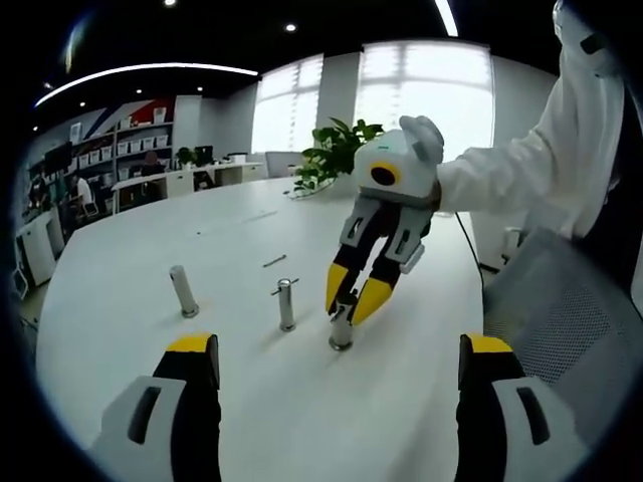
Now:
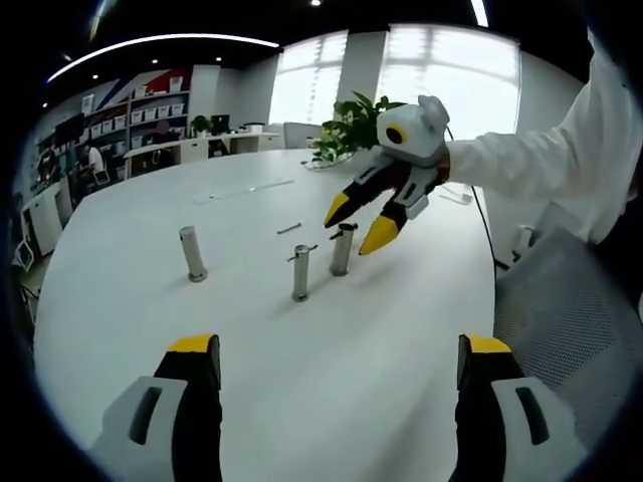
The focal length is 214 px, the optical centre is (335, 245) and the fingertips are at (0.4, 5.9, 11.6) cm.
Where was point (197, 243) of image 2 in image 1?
[187, 281]
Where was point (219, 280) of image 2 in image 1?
[210, 314]
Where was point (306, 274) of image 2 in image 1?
[291, 307]
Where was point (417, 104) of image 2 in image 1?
[400, 128]
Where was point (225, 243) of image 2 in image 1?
[214, 279]
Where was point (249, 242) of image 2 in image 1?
[236, 277]
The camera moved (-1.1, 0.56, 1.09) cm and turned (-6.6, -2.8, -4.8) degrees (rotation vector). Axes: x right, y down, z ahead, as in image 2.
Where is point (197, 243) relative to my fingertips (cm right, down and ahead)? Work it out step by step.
In image 1: (187, 281)
Lens distortion: too large to triangulate
Depth by eye ≈ 20.7 cm
Right of the camera ≈ -15.9 cm
Down from the camera ≈ -0.2 cm
From the fingertips = (right, down, depth) − fingertips = (-15.9, -0.2, 20.7) − (0.4, 5.9, 11.6) = (-16.3, -6.1, 9.1) cm
Would the fingertips close on that exact spot? no
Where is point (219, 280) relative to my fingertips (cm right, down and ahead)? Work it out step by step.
In image 1: (210, 314)
Lens distortion: too large to triangulate
Depth by eye ≈ 22.7 cm
Right of the camera ≈ -14.0 cm
Down from the camera ≈ 4.2 cm
From the fingertips = (right, down, depth) − fingertips = (-14.0, 4.2, 22.7) − (0.4, 5.9, 11.6) = (-14.4, -1.7, 11.1) cm
Would the fingertips close on that exact spot? no
